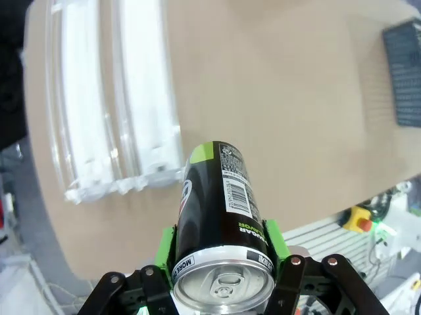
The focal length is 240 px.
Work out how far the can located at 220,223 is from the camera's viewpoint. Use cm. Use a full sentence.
Looking through the camera, the can located at 220,223 is about 11.8 cm away.
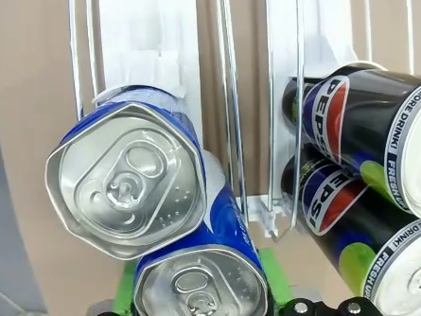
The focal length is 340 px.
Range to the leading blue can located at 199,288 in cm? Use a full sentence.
The leading blue can located at 199,288 lies at roughly 11.5 cm from the camera.
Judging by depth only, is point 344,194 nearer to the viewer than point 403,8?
Yes
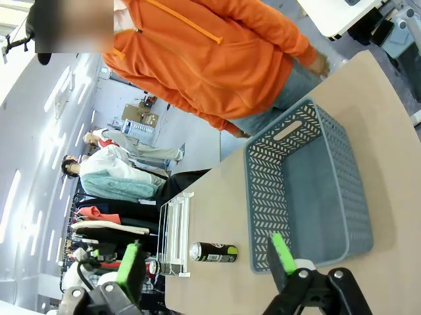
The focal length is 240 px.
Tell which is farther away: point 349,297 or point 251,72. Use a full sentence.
Looking at point 349,297 and point 251,72, the one further back is point 251,72.
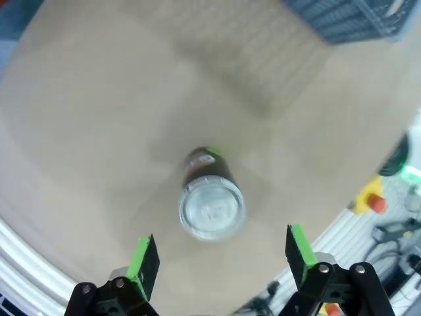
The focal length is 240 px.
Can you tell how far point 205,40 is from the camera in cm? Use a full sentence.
Seen from the camera, point 205,40 lies at a depth of 27.7 cm.
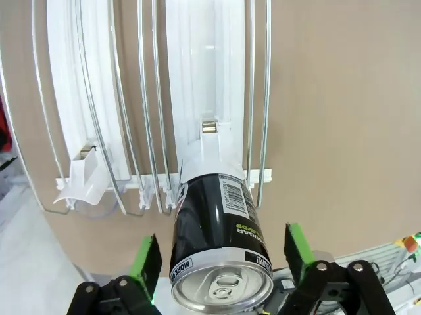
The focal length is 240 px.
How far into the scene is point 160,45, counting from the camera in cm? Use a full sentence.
Point 160,45 is at a depth of 18.1 cm.
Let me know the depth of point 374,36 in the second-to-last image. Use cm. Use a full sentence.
Looking through the camera, point 374,36 in the second-to-last image is about 18.0 cm away.
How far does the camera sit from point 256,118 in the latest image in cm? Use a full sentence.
In camera coordinates, point 256,118 in the latest image has a depth of 22.3 cm.
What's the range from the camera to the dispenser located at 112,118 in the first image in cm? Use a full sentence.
The dispenser located at 112,118 in the first image is at a depth of 37.3 cm.
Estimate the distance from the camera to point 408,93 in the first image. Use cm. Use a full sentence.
From where the picture was taken, point 408,93 in the first image is about 44.5 cm away.
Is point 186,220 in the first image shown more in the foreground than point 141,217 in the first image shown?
Yes
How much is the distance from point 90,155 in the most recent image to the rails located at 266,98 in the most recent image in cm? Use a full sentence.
In the real scene, point 90,155 in the most recent image and the rails located at 266,98 in the most recent image are separated by 17.2 cm, point to point.
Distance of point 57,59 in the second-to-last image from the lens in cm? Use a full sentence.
Point 57,59 in the second-to-last image lies at roughly 26.3 cm from the camera.
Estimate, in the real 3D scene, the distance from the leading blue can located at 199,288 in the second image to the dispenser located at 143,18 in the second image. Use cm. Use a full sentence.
The real-world distance between the leading blue can located at 199,288 in the second image and the dispenser located at 143,18 in the second image is approximately 17.9 cm.
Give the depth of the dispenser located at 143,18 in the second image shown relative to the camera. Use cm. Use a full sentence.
The distance between the camera and the dispenser located at 143,18 in the second image shown comes out to 21.7 cm.
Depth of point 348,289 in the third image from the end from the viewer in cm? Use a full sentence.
Measured from the camera, point 348,289 in the third image from the end is 7.7 cm away.
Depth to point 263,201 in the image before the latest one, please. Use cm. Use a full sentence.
Looking through the camera, point 263,201 in the image before the latest one is about 35.1 cm away.
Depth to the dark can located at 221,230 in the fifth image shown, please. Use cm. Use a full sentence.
Along the camera's viewing axis, the dark can located at 221,230 in the fifth image shown is 11.5 cm out.
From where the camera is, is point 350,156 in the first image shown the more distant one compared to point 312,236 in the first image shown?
No
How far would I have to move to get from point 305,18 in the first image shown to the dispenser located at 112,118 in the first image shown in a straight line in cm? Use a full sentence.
The Euclidean distance from point 305,18 in the first image shown to the dispenser located at 112,118 in the first image shown measures 44.3 cm.
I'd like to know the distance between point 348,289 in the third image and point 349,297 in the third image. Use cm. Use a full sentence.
A straight line from point 348,289 in the third image to point 349,297 in the third image would be 0.4 cm long.
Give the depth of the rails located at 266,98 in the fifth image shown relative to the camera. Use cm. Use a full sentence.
The rails located at 266,98 in the fifth image shown is at a depth of 21.3 cm.
